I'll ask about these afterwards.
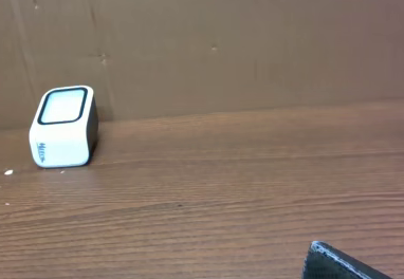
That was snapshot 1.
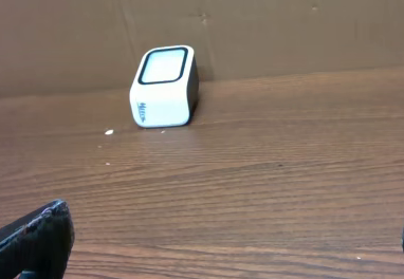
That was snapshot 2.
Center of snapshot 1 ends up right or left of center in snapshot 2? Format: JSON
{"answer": "right"}
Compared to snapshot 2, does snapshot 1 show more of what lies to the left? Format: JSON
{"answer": "no"}
